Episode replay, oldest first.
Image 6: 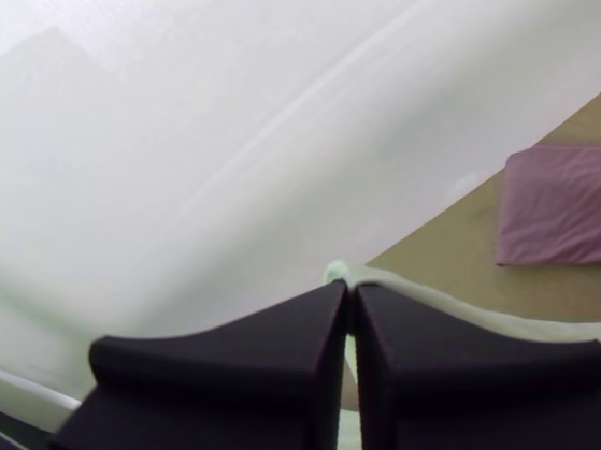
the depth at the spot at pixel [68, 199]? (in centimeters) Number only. 46.2
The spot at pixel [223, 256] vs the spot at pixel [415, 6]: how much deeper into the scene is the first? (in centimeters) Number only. 22.8
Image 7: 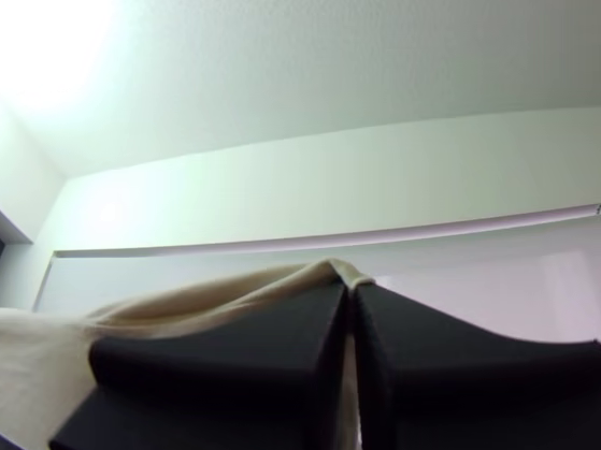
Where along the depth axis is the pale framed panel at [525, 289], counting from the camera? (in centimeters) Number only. 70.2
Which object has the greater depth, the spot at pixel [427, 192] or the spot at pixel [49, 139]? spot at pixel [49, 139]
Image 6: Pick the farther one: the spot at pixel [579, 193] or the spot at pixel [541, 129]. spot at pixel [541, 129]
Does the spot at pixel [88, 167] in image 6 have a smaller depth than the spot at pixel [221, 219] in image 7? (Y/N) Y
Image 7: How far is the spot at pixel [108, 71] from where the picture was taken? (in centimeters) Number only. 97.7
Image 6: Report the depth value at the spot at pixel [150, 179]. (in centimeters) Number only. 46.0
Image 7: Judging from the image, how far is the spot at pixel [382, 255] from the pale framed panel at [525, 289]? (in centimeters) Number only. 34.6
